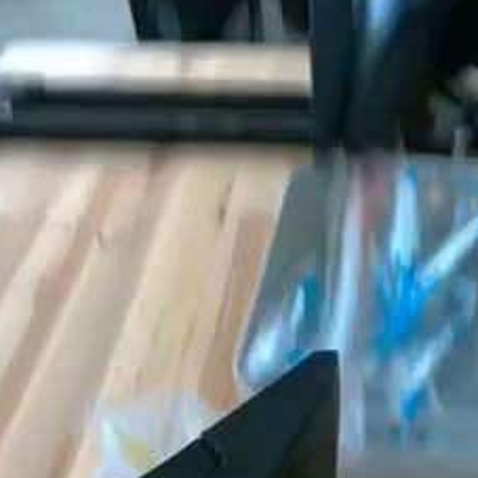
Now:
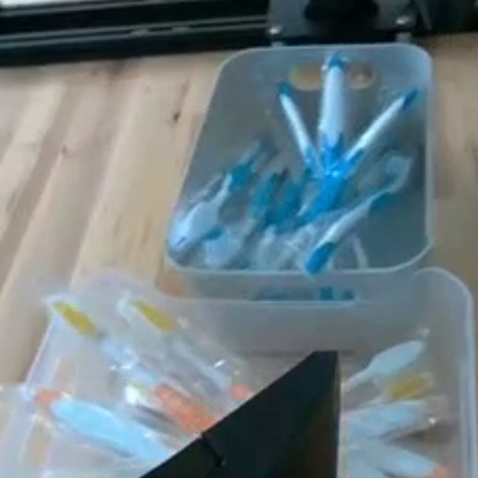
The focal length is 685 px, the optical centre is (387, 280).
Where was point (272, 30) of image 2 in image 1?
[322, 133]
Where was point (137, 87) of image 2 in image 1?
[180, 175]
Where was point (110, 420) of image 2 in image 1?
out of view
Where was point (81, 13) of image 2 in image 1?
[125, 95]
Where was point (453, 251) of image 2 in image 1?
out of view
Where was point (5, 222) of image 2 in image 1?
[33, 310]
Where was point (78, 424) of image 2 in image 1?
out of view
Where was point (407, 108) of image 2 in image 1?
out of view
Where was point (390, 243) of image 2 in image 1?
[465, 375]
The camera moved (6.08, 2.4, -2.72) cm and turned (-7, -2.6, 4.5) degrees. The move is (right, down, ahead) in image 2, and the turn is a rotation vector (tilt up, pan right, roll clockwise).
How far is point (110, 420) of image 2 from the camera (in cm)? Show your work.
Match in image 1: out of view, so can't triangulate
Estimated depth ≈ 29.2 cm
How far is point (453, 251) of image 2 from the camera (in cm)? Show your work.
Match in image 1: out of view, so can't triangulate
Estimated depth ≈ 44.4 cm
